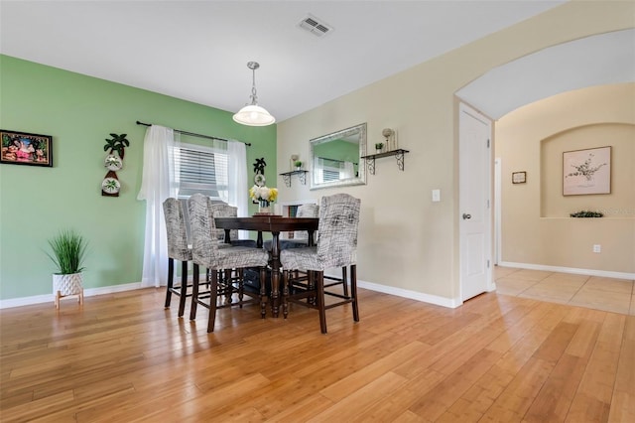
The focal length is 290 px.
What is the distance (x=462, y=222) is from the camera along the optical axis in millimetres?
3029

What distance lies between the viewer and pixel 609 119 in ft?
13.8

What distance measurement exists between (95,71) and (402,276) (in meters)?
4.26

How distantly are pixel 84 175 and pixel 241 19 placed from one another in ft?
8.54

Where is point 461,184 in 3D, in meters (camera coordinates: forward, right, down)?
(3.04, 1.52, -0.29)

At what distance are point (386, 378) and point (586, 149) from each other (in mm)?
5150

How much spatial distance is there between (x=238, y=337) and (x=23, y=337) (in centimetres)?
165

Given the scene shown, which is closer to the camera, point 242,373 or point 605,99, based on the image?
point 242,373

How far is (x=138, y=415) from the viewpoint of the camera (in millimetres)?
1303

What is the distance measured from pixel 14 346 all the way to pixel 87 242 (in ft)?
5.14

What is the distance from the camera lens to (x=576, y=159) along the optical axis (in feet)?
15.1

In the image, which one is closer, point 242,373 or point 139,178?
point 242,373

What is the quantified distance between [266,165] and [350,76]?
216 cm

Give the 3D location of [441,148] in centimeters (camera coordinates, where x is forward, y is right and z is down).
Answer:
(298, 128, -65)

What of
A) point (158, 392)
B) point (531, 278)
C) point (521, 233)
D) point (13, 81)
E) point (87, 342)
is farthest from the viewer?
point (521, 233)

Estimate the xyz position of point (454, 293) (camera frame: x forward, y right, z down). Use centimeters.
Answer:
(288, 137, 82)

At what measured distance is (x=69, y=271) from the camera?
9.93 ft

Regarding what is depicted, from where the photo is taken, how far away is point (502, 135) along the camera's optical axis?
17.3ft

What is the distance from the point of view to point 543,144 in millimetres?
4898

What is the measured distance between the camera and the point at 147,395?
4.76 ft

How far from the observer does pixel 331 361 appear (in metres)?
1.77

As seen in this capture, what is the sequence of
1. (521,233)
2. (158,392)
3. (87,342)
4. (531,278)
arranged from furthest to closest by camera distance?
(521,233) > (531,278) > (87,342) > (158,392)

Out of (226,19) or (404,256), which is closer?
(226,19)
